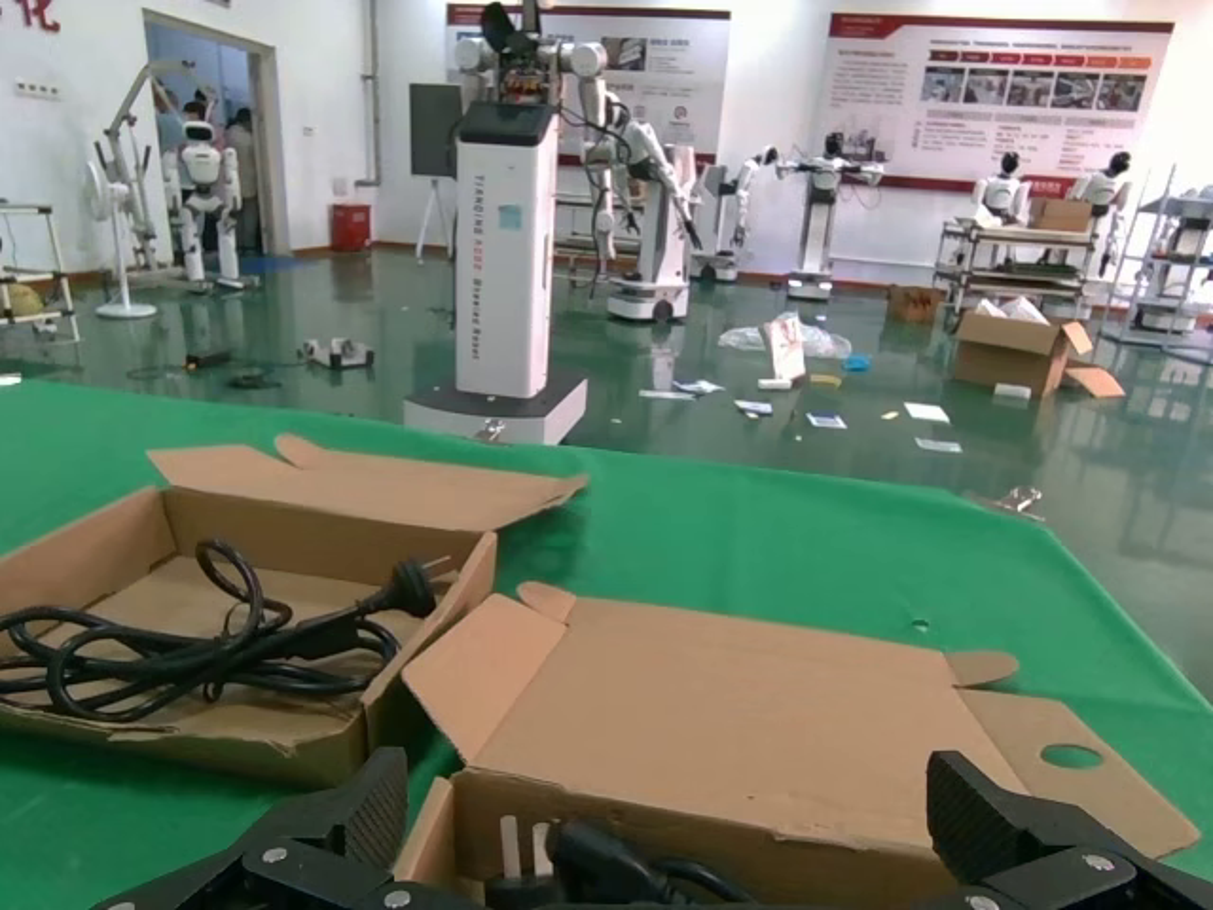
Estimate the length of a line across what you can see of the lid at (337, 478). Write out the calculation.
Actual size ≈ 31.6 cm
Edge pixels: (150, 453), (550, 508)
Apparent size = √((550 - 150)² + (508 - 453)²) = 404 px
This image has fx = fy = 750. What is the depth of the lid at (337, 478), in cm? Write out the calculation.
Depth = focal length · actual size / apparent size = 750 · 31.6 / 404 = 58.7 cm
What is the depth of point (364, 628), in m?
0.419
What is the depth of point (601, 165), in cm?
389.7
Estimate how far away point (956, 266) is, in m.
6.248
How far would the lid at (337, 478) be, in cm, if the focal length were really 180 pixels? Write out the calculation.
Depth = focal length · actual size / apparent size = 180 · 31.6 / 404 = 14.1 cm
